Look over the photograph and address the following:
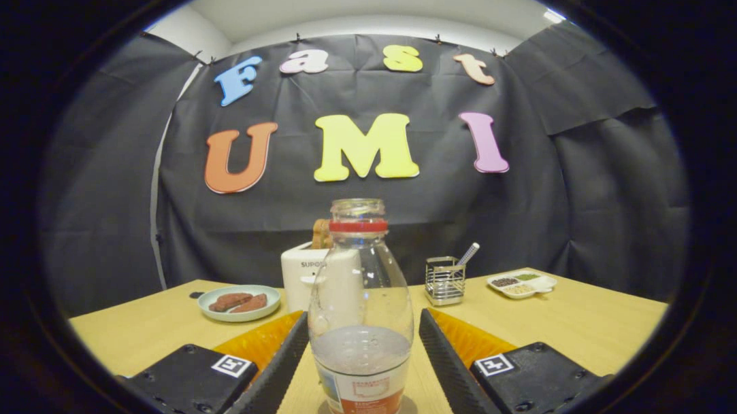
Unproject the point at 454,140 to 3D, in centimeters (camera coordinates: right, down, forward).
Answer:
(30.5, -27.9, 72.8)

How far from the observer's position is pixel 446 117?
0.75 meters

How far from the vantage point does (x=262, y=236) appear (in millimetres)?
667

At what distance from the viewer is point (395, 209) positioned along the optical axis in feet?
2.23

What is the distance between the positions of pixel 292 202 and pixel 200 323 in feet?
1.62

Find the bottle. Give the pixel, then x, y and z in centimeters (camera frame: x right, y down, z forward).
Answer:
(361,300), at (-0.4, 5.3, 10.2)

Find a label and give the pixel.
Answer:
(364, 395)

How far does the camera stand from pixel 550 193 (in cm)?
71.3

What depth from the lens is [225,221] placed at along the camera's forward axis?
26.46 inches

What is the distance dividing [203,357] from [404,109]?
2.900 feet

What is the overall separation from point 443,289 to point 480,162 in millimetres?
554

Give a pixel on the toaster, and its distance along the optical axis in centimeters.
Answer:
(303, 276), 30.4 centimeters

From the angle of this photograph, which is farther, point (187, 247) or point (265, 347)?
point (187, 247)

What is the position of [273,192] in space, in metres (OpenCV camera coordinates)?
(-0.314, -0.059, 0.693)

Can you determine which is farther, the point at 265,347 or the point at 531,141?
the point at 531,141

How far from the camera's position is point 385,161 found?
2.337ft

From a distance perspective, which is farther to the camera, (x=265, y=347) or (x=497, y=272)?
(x=497, y=272)

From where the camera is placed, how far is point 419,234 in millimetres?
670

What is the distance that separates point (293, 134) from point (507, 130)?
845 mm

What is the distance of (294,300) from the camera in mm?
305
